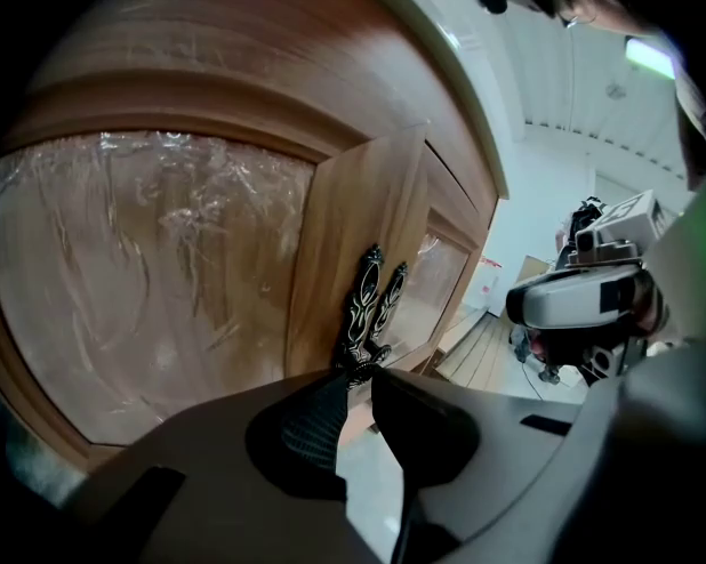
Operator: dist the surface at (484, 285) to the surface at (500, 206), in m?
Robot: 1.397m.
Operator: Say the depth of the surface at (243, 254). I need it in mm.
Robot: 75mm.
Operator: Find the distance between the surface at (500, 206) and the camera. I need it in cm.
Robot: 187.1cm.
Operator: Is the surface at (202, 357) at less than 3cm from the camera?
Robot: No.
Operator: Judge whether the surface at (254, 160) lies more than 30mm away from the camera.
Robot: Yes.
